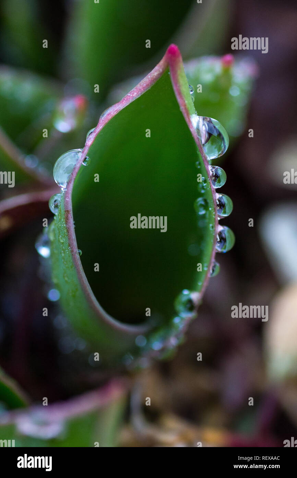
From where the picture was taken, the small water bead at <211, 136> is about 5.2 centimeters away.
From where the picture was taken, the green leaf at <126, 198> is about 5.6 centimeters away.
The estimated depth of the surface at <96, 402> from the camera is 5.9 centimeters.
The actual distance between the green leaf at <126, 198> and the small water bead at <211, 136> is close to 0.9 centimeters.
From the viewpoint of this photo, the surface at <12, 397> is 5.8 centimeters away.
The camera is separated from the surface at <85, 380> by 6.6 centimeters.
